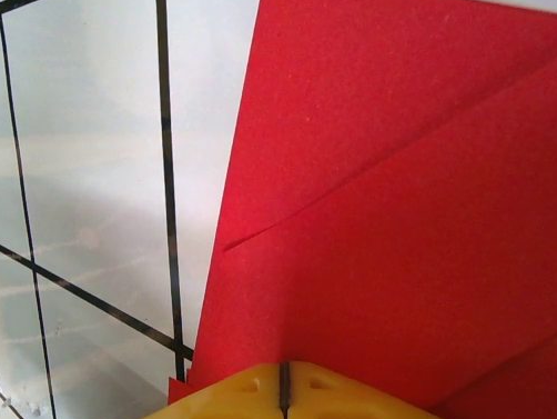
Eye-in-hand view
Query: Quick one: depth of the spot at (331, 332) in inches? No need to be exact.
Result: 3 inches
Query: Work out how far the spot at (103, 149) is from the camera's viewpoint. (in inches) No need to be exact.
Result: 5 inches
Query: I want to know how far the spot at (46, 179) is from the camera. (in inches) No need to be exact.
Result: 6 inches
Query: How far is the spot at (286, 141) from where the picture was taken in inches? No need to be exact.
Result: 3 inches
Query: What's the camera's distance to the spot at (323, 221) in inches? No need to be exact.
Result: 3 inches
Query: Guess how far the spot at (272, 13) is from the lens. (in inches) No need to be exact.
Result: 3 inches
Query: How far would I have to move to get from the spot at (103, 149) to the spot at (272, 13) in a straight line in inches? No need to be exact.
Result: 3 inches
